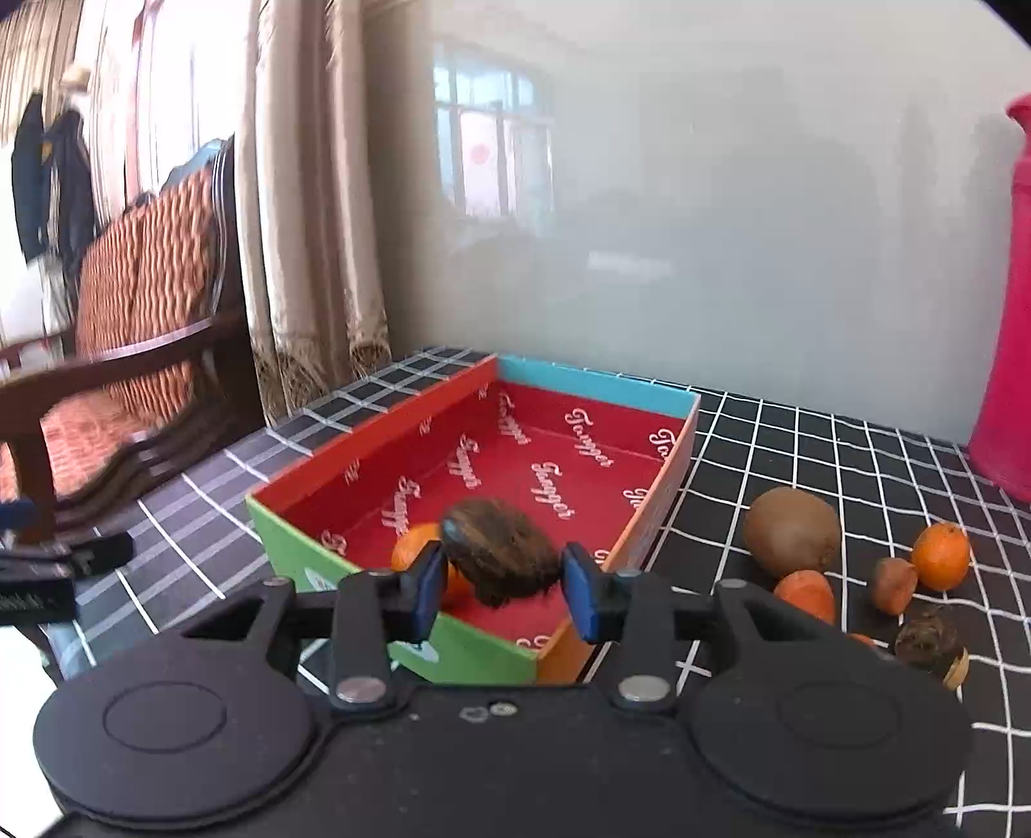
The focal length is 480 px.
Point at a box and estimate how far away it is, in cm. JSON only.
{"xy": [588, 452], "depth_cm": 35.3}
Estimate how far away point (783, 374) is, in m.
0.448
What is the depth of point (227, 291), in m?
0.660
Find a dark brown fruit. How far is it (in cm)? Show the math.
Position in the image: (491, 542)
Opposite edges: (464, 500), (532, 595)
Apparent size = √((532 - 464)² + (595 - 500)²) = 117 px
Real size ≈ 3.2 cm
Distance = focal length · real size / apparent size = 480 · 3.2 / 117 = 13.1 cm
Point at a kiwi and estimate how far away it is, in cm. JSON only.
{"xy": [792, 530], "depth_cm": 20.9}
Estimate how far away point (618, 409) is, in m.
0.345
